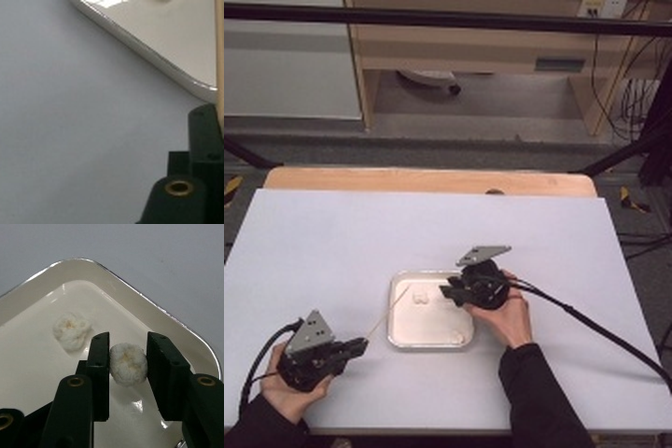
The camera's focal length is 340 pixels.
I'd like to know which is nearer the camera: the spot at pixel 71,215 or the spot at pixel 176,60. Answer: spot at pixel 71,215
I'd like to know which is nearer the camera: the spot at pixel 19,204 or the spot at pixel 153,194. Answer: spot at pixel 153,194
I'd like to know which is nearer the camera: the spot at pixel 56,220 or the spot at pixel 123,79. Answer: spot at pixel 56,220
